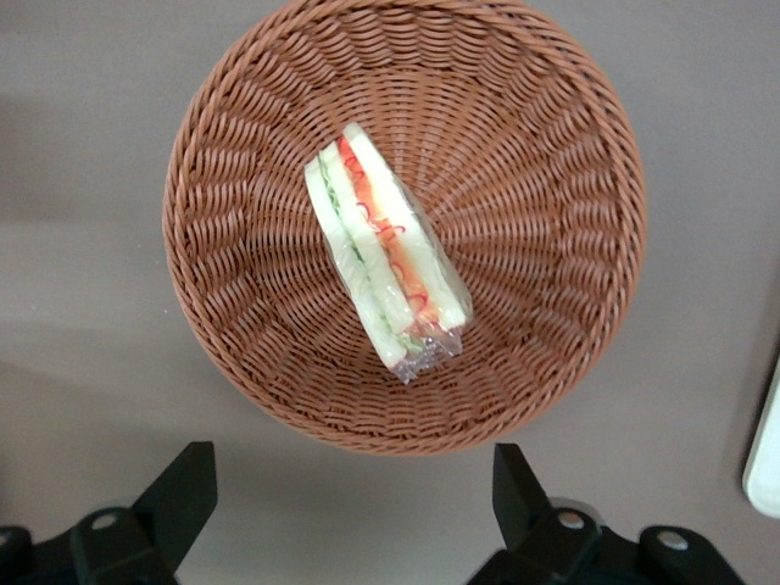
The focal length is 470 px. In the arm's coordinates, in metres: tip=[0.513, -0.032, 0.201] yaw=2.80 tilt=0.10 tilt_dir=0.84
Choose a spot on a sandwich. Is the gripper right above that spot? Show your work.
Sandwich: pixel (384, 262)
Going straight down, the gripper lands at: (385, 302)
Error right in the image: about 0.005 m
Error up in the image: about 0.048 m
Image right, in the arm's axes = (cos(yaw), sin(yaw)) = (cos(2.80), sin(2.80)) = (-0.942, 0.335)
Image up, in the arm's axes = (-sin(yaw), cos(yaw)) = (-0.335, -0.942)
Move = error right * image right + error up * image up = 0.005 * (-0.942, 0.335) + 0.048 * (-0.335, -0.942) = (-0.021, -0.044) m
Goal = tip + move = (0.513, -0.032) + (-0.021, -0.044) = (0.492, -0.076) m
Length of the move = sqrt((-0.021)^2 + (-0.044)^2) = 0.049 m
Lined up (within 0.02 m)? 0.049 >= 0.02, so no
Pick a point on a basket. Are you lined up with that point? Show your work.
Basket: pixel (549, 244)
Going straight down, the gripper lands at: (385, 302)
Error right in the image: about 0.115 m
Error up in the image: about 0.045 m
Image right, in the arm's axes = (cos(yaw), sin(yaw)) = (cos(2.80), sin(2.80)) = (-0.942, 0.335)
Image up, in the arm's axes = (-sin(yaw), cos(yaw)) = (-0.335, -0.942)
Move = error right * image right + error up * image up = 0.115 * (-0.942, 0.335) + 0.045 * (-0.335, -0.942) = (-0.123, -0.004) m
Goal = tip + move = (0.513, -0.032) + (-0.123, -0.004) = (0.390, -0.036) m
Length of the move = sqrt((-0.123)^2 + (-0.004)^2) = 0.123 m
Lined up (within 0.02 m)? 0.123 >= 0.02, so no
